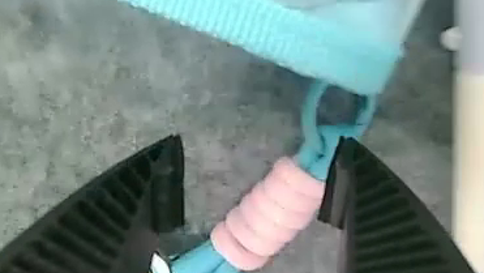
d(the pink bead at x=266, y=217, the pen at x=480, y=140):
5 cm
